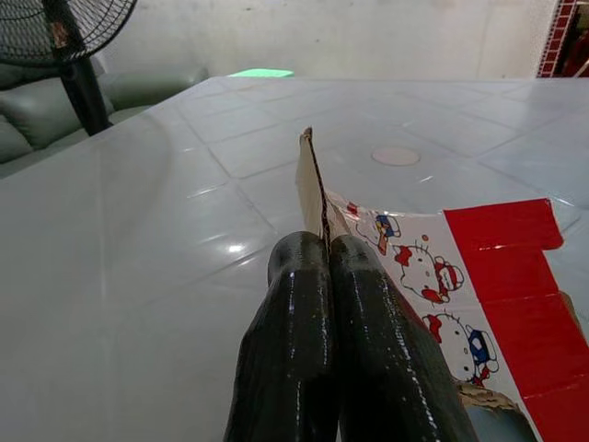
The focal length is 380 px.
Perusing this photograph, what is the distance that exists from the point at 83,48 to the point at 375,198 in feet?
2.138

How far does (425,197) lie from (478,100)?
0.344 meters

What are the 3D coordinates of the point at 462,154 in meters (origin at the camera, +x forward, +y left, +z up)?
(0.369, -0.163, 0.066)

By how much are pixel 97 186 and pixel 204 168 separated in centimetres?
9.7

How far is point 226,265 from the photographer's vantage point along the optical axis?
22.6cm

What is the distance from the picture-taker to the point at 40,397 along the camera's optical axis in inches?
6.06

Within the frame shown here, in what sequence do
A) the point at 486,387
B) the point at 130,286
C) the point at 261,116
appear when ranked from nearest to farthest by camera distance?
the point at 486,387, the point at 130,286, the point at 261,116

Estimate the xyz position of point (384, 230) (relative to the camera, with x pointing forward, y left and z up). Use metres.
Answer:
(0.150, -0.035, -0.004)

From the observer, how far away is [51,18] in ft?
2.108

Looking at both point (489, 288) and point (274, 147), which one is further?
point (274, 147)

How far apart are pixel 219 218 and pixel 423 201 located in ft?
0.513

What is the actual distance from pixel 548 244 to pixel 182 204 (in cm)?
24.3

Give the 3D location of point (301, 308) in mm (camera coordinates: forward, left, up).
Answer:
(64, -1, -15)

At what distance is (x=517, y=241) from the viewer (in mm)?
162

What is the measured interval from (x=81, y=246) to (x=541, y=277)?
10.48 inches

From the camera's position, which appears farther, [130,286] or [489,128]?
[489,128]

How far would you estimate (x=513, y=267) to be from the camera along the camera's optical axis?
159 mm

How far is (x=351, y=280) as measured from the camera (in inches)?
2.86

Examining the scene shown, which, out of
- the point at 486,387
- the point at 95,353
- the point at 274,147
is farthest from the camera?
the point at 274,147

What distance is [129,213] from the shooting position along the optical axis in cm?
29.0

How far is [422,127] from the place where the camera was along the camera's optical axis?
0.447 metres

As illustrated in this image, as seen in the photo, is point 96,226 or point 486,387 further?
point 96,226

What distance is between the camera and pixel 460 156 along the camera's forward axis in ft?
1.197
